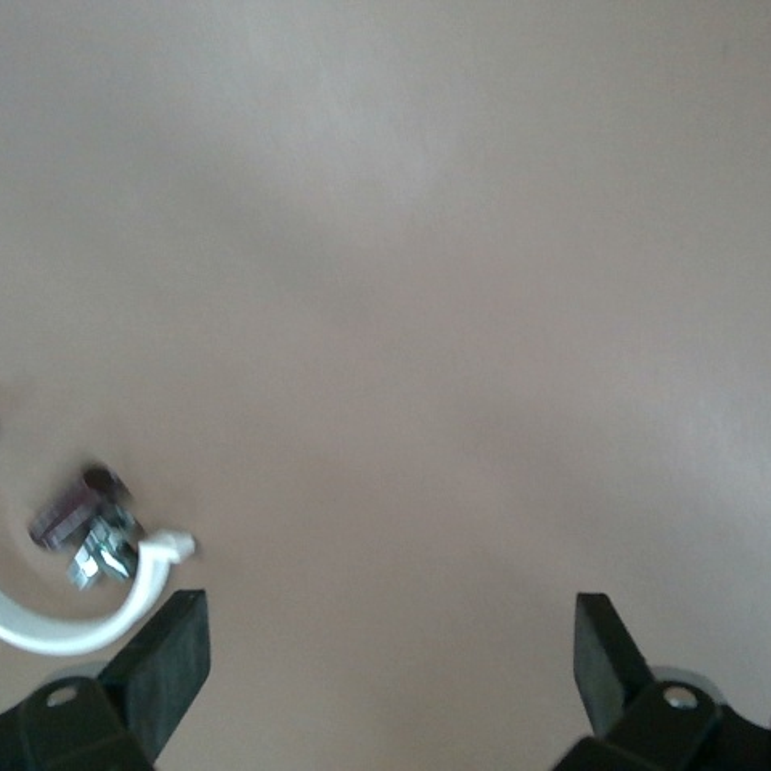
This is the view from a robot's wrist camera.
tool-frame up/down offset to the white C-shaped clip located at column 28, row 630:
5 in down.
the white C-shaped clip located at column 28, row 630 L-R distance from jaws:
11 in to the left.
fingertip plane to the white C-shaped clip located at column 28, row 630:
11 in.
